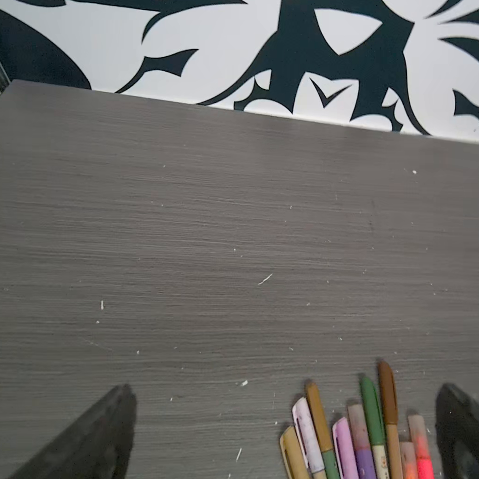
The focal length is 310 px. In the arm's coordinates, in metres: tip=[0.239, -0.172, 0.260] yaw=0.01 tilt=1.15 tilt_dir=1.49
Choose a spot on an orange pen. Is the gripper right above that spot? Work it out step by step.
Orange pen: pixel (407, 450)
Going straight down, the gripper lands at: (228, 465)
Error right in the picture ≈ 0.175 m
Error up in the picture ≈ 0.011 m
Picture right, in the arm's axes = (cos(yaw), sin(yaw)) = (cos(0.01), sin(0.01)) = (1.000, 0.010)
Picture up, in the arm's axes = (-sin(yaw), cos(yaw)) = (-0.010, 1.000)
Move = error right × picture right + error up × picture up = 0.175 × (1.000, 0.010) + 0.011 × (-0.010, 1.000) = (0.175, 0.013) m
Target = tip + move = (0.239, -0.172) + (0.175, 0.013) = (0.414, -0.159) m
Distance to move = √(0.175² + 0.013²) = 0.175 m
Lined up (within 0.02 m)? 0.175 ≥ 0.02, so no
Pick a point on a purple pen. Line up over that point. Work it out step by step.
Purple pen: pixel (355, 411)
Going straight down, the gripper lands at: (228, 465)
Error right in the picture ≈ 0.125 m
Error up in the picture ≈ 0.042 m
Picture right, in the arm's axes = (cos(yaw), sin(yaw)) = (cos(0.01), sin(0.01)) = (1.000, 0.010)
Picture up, in the arm's axes = (-sin(yaw), cos(yaw)) = (-0.010, 1.000)
Move = error right × picture right + error up × picture up = 0.125 × (1.000, 0.010) + 0.042 × (-0.010, 1.000) = (0.125, 0.043) m
Target = tip + move = (0.239, -0.172) + (0.125, 0.043) = (0.364, -0.129) m
Distance to move = √(0.125² + 0.043²) = 0.132 m
Already lined up (within 0.02 m)? 0.132 ≥ 0.02, so no
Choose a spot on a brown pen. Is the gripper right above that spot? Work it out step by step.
Brown pen: pixel (386, 377)
Going straight down, the gripper lands at: (228, 465)
Error right in the picture ≈ 0.167 m
Error up in the picture ≈ 0.075 m
Picture right, in the arm's axes = (cos(yaw), sin(yaw)) = (cos(0.01), sin(0.01)) = (1.000, 0.010)
Picture up, in the arm's axes = (-sin(yaw), cos(yaw)) = (-0.010, 1.000)
Move = error right × picture right + error up × picture up = 0.167 × (1.000, 0.010) + 0.075 × (-0.010, 1.000) = (0.166, 0.077) m
Target = tip + move = (0.239, -0.172) + (0.166, 0.077) = (0.405, -0.095) m
Distance to move = √(0.166² + 0.077²) = 0.183 m
Lined up (within 0.02 m)? 0.183 ≥ 0.02, so no
